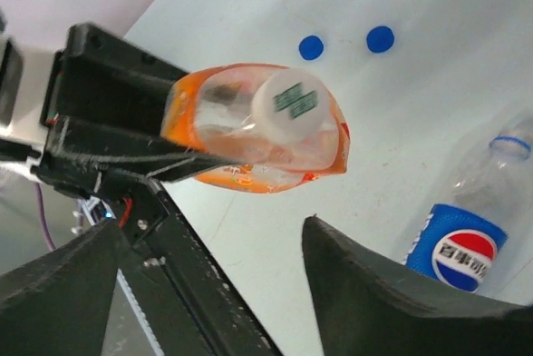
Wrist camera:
| forward TCP travel left to the white cap @ <290, 102> (millimetres) | 44 |
| the white cap @ <290, 102> left-right offset from the fingertips (millimetres) | 33 to the right |
